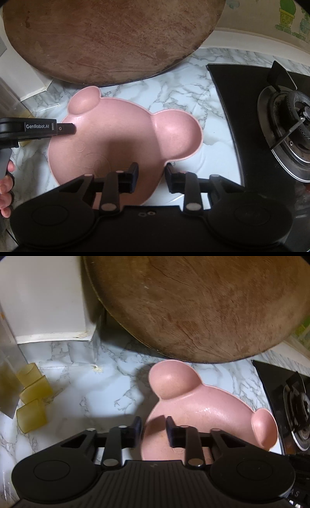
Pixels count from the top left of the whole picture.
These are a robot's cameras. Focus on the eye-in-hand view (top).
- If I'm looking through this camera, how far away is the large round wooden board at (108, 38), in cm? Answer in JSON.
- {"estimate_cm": 19.1}
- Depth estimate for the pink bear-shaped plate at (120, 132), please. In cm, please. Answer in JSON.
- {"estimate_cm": 21.4}
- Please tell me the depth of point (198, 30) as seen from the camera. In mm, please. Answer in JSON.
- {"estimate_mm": 185}
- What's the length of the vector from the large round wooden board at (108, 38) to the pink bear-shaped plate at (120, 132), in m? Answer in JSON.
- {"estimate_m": 0.154}
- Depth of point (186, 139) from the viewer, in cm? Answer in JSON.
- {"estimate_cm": 16.8}
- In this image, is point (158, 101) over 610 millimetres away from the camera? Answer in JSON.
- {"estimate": false}
